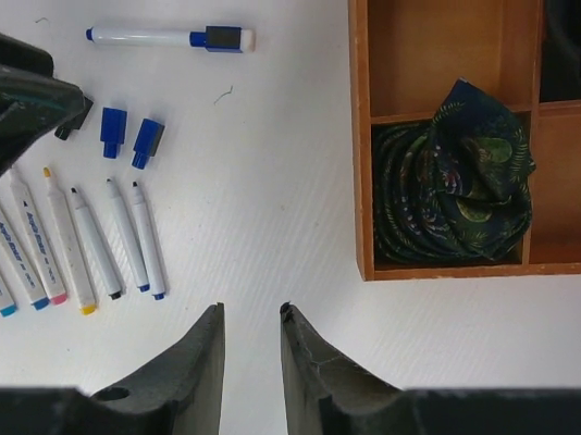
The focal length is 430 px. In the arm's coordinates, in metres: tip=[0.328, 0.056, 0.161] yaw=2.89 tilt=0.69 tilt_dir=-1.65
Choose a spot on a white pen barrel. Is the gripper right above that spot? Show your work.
White pen barrel: pixel (103, 35)
Spot straight below the gripper: (284, 241)
Error right in the picture: about -0.119 m
Error up in the picture: about 0.137 m
Picture right, in the arm's axes = (cos(yaw), sin(yaw)) = (cos(2.89), sin(2.89)) = (-0.969, 0.249)
Picture up, in the arm's axes = (-sin(yaw), cos(yaw)) = (-0.249, -0.969)
Move = error right * picture right + error up * picture up = -0.119 * (-0.969, 0.249) + 0.137 * (-0.249, -0.969) = (0.081, -0.162) m
Target = tip + move = (0.328, 0.056) + (0.081, -0.162) = (0.409, -0.106) m
Length of the move = sqrt(0.081^2 + (-0.162)^2) = 0.181 m
Lined up (within 0.02 m)? 0.181 >= 0.02, so no
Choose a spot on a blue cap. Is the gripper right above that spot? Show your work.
Blue cap: pixel (150, 135)
Spot straight below the gripper: (284, 241)
Error right in the picture: about -0.089 m
Error up in the picture: about 0.072 m
Picture right, in the arm's axes = (cos(yaw), sin(yaw)) = (cos(2.89), sin(2.89)) = (-0.969, 0.249)
Picture up, in the arm's axes = (-sin(yaw), cos(yaw)) = (-0.249, -0.969)
Move = error right * picture right + error up * picture up = -0.089 * (-0.969, 0.249) + 0.072 * (-0.249, -0.969) = (0.068, -0.092) m
Target = tip + move = (0.328, 0.056) + (0.068, -0.092) = (0.396, -0.036) m
Length of the move = sqrt(0.068^2 + (-0.092)^2) = 0.114 m
Lined up (within 0.02 m)? 0.114 >= 0.02, so no
